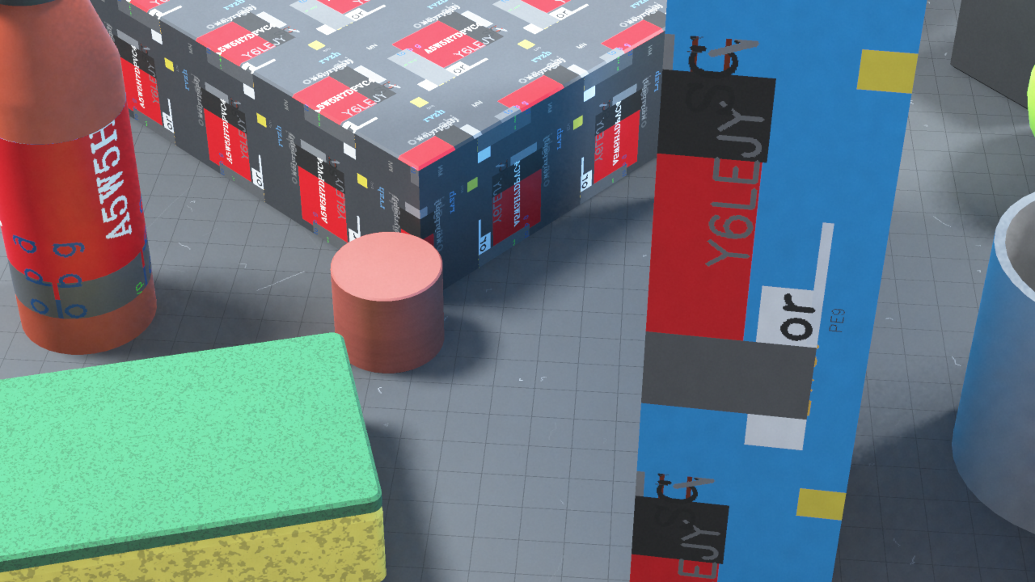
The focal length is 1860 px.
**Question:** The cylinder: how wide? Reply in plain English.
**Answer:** Just about 3.4 cm.

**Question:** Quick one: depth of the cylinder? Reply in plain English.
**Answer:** 57.1 cm, roughly.

